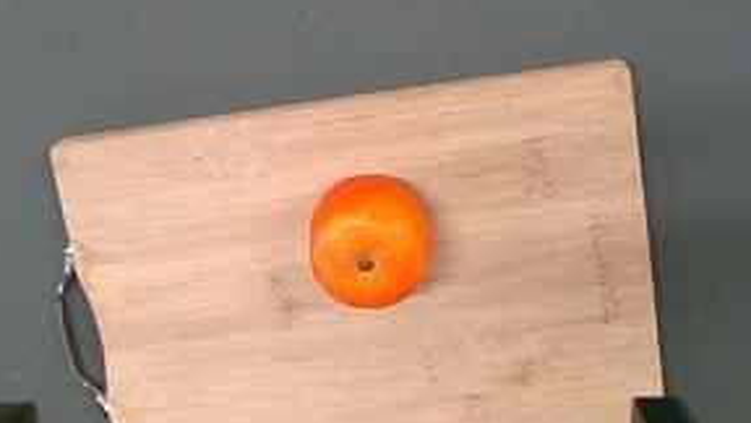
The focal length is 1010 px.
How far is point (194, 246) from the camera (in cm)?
58.2
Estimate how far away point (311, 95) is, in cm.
57.8
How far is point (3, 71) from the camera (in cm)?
57.6
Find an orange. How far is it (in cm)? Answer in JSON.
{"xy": [371, 244], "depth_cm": 51.8}
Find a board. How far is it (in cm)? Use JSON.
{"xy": [345, 403], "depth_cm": 60.1}
